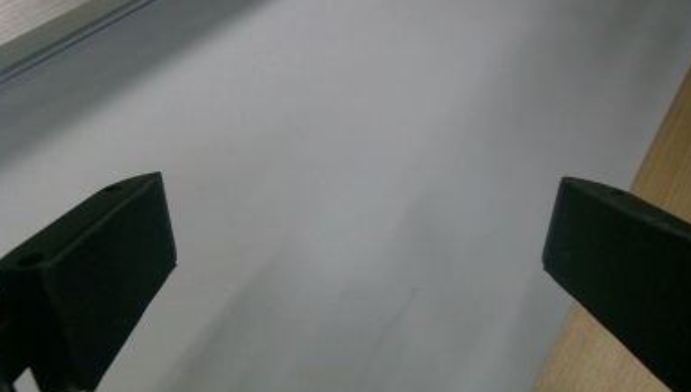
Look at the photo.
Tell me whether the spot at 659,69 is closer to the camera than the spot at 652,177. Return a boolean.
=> False
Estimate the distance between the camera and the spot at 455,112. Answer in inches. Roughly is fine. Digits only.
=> 7
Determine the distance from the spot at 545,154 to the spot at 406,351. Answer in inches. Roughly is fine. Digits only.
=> 4
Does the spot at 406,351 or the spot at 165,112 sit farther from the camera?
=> spot at 165,112
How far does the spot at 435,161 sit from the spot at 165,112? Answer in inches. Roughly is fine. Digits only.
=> 5
